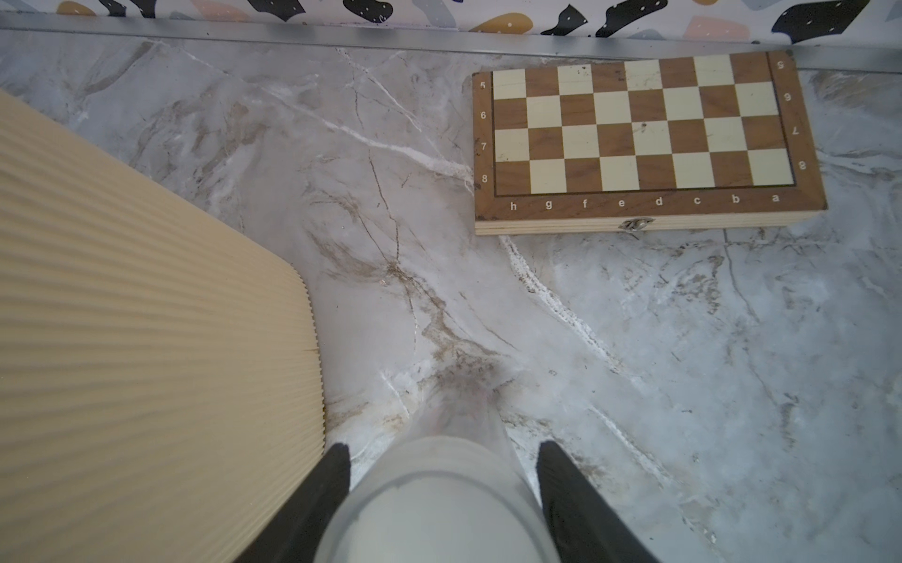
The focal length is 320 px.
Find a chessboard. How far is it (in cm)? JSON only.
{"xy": [668, 143], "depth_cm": 23.1}
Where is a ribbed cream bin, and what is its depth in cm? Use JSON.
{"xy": [161, 384], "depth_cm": 11.5}
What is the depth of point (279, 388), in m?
0.192
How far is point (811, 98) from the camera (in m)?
0.259
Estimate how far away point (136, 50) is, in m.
0.331
